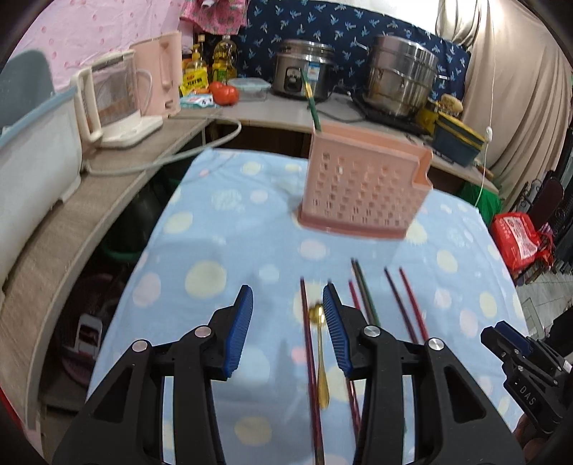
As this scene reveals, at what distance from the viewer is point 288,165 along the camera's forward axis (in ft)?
1.495

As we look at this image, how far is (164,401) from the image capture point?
5.73 inches

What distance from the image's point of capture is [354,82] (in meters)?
0.934

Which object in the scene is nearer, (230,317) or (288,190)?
(230,317)

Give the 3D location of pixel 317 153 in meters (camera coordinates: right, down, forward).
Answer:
(0.036, -0.094, 0.251)

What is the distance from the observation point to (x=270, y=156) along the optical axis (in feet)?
1.549

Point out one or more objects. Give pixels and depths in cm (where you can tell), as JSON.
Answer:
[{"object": "rice cooker", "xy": [286, 62], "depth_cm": 66.2}, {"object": "steel steamer pot", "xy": [401, 84], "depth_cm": 57.0}, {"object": "counter", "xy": [272, 111], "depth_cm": 63.4}, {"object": "gold spoon", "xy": [319, 343], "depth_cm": 21.4}, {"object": "green chopstick", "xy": [311, 102]}, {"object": "blue dotted cloth", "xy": [222, 229], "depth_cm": 31.3}]

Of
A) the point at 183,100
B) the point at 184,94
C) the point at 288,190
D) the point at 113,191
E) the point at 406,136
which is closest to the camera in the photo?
the point at 113,191

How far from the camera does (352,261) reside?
294 millimetres

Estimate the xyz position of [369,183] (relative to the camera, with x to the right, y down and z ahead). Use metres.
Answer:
(0.105, -0.063, 0.264)

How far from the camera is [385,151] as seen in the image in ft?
0.743

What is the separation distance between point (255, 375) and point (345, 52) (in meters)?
1.239

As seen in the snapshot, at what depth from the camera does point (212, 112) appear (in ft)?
1.679

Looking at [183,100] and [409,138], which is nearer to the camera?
[183,100]

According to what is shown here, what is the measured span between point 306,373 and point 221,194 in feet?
1.012

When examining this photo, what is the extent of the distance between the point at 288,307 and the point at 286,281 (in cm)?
3.5

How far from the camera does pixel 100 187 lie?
0.260 m

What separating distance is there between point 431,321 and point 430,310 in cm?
1.7
